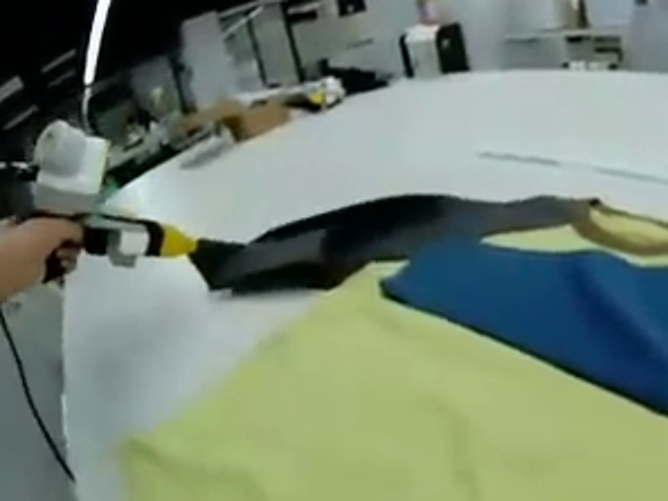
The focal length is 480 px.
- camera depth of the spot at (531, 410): 21.3 centimeters
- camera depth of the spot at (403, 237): 42.9 centimeters
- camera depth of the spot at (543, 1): 224.0 centimeters
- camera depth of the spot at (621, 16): 189.6 centimeters
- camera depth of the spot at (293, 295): 41.8 centimeters
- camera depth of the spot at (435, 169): 59.0 centimeters
